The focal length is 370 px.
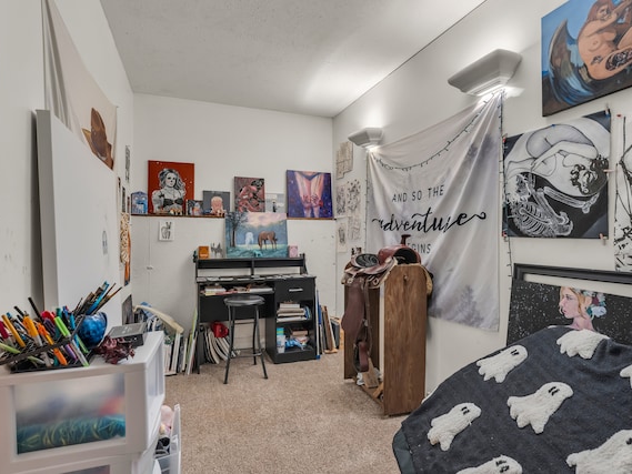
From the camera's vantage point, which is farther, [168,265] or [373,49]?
[168,265]

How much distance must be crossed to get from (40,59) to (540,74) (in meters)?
2.21

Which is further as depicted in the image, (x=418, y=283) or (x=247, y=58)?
(x=247, y=58)

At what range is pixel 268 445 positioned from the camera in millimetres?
2173

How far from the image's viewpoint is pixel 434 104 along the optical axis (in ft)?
8.89

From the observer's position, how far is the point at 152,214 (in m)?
3.79

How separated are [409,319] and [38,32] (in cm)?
240

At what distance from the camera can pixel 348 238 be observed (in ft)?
13.4

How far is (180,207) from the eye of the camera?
391cm

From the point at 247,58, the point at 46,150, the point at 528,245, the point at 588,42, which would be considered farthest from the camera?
the point at 247,58

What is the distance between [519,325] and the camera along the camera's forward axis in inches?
75.6

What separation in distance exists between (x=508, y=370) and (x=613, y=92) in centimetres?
127

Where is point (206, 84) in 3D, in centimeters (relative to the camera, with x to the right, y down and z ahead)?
(-105, -146, 356)

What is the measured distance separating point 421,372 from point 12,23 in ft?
8.87

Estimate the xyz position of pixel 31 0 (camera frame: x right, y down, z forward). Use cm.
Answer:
(-89, -74, 119)

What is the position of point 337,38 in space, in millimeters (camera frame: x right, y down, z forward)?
(159, -1469, 2701)

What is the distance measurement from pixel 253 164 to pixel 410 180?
1.94 metres

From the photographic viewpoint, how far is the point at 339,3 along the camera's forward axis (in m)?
2.30

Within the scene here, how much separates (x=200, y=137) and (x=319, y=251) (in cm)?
183

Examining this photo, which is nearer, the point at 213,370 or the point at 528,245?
the point at 528,245

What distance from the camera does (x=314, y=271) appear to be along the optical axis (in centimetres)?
435

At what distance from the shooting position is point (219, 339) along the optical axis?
373 centimetres

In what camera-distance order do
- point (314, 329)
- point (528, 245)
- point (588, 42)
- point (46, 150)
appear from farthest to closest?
point (314, 329) > point (528, 245) > point (588, 42) > point (46, 150)
